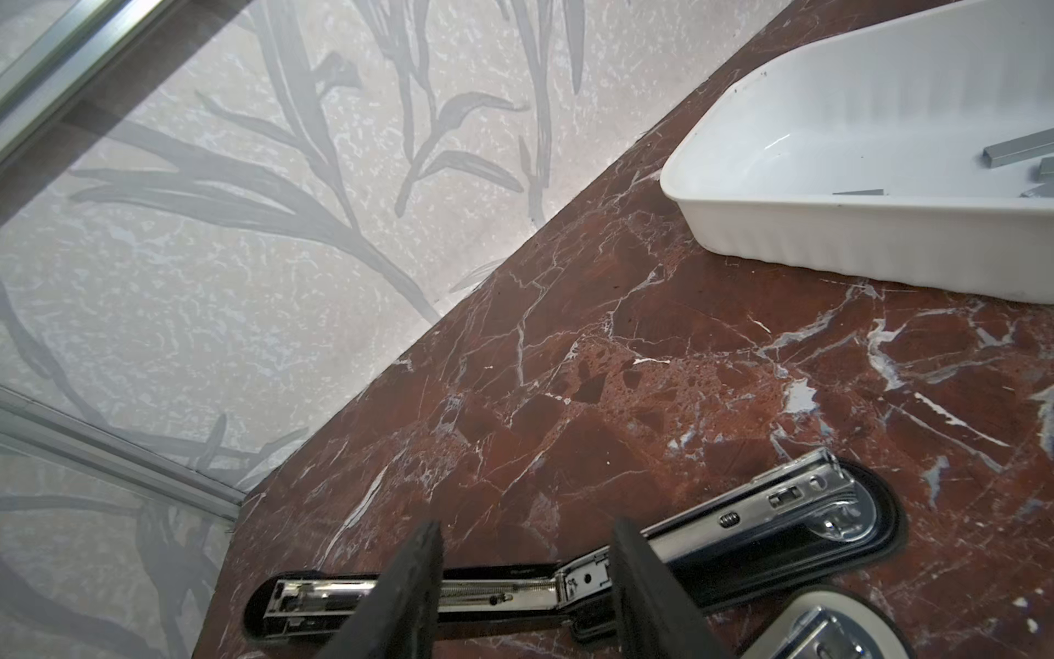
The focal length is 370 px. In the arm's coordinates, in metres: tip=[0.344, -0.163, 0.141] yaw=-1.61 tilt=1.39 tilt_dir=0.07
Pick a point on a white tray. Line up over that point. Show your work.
White tray: at (797, 227)
Where the gripper would land: (681, 657)
Offset right in the picture ≈ 0.140 m
Offset up in the picture ≈ 0.158 m
Picture right, in the arm's axes = (cos(yaw), sin(yaw)) = (cos(-1.61), sin(-1.61)) = (-0.039, -0.999)
Picture up, in the arm's axes = (-sin(yaw), cos(yaw)) = (0.999, -0.039)
Move = offset right × picture right + offset up × picture up = 0.140 × (-0.039, -0.999) + 0.158 × (0.999, -0.039) = (0.152, -0.146) m
Target = tip + move = (0.344, -0.163) + (0.152, -0.146) = (0.496, -0.309) m
Distance to move = √(0.152² + (-0.146)²) = 0.211 m
Lined up before moving (within 0.02 m)? 0.211 ≥ 0.02, so no
